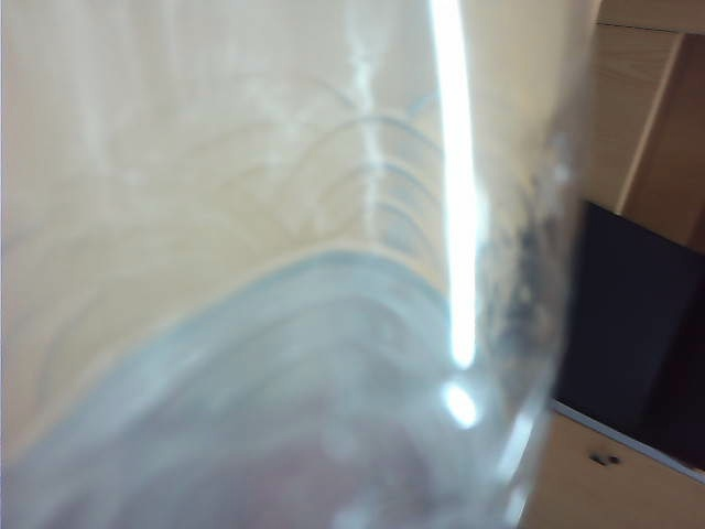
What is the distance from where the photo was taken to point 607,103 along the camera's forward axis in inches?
43.33

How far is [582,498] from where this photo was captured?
146.7 cm

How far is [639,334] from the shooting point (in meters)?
1.03

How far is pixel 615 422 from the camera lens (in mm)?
1002

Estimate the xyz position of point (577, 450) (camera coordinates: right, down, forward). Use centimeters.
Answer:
(62.0, 53.0, 142.6)

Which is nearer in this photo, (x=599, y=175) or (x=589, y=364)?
(x=589, y=364)

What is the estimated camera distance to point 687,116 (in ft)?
4.51

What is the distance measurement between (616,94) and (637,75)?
0.172 ft

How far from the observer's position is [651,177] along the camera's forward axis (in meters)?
1.48

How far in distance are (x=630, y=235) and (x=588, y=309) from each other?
187 millimetres

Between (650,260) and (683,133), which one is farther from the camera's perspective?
(683,133)

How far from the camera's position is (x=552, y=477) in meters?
1.51

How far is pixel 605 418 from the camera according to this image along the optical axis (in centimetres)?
100.4

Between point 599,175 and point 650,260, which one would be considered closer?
point 650,260

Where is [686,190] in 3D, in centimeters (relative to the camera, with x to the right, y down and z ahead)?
(94.1, -20.9, 144.3)

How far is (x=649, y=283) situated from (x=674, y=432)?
0.30 metres

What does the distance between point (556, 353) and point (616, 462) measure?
57.0cm

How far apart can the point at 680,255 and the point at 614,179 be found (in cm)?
21.8

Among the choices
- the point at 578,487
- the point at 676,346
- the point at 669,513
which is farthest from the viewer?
the point at 578,487

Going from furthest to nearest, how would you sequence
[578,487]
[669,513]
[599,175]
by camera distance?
[578,487], [669,513], [599,175]

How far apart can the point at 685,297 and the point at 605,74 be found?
50.0 cm

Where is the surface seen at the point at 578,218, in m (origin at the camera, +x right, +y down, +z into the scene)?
(0.475, -0.095, 1.085)

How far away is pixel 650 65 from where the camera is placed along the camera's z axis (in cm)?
102.6
